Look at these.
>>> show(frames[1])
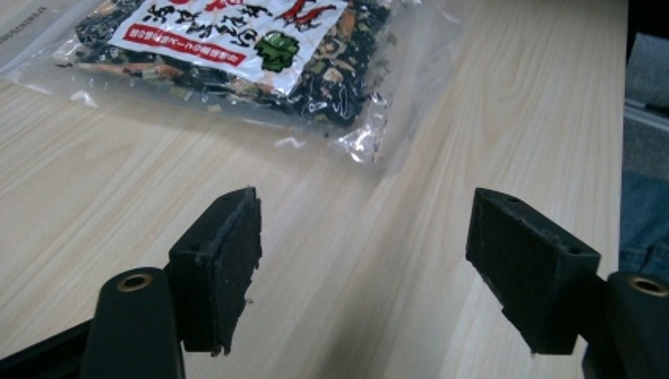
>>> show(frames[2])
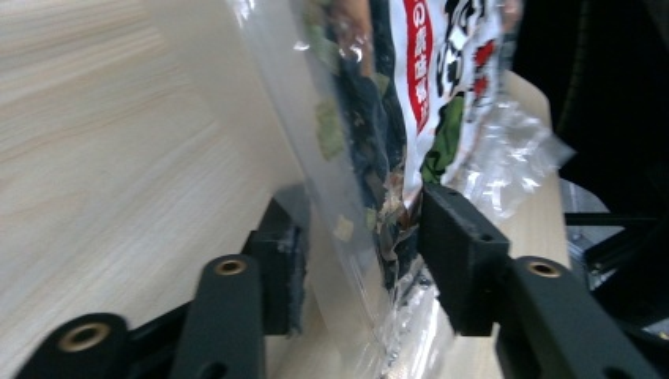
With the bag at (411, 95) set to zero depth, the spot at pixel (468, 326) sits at -3cm.
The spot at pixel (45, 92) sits 15cm from the camera.
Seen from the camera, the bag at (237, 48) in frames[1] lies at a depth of 20cm.
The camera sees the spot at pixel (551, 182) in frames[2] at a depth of 28cm.
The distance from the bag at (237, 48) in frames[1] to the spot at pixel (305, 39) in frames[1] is 4cm.
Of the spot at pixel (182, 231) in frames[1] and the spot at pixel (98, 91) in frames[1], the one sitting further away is the spot at pixel (98, 91) in frames[1].
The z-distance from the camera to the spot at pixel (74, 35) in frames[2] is 18cm.
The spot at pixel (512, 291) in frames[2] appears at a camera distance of 7cm.
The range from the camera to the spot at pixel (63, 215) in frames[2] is 12cm.
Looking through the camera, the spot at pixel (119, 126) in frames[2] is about 16cm away.
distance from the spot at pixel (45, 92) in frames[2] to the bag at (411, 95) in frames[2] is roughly 16cm
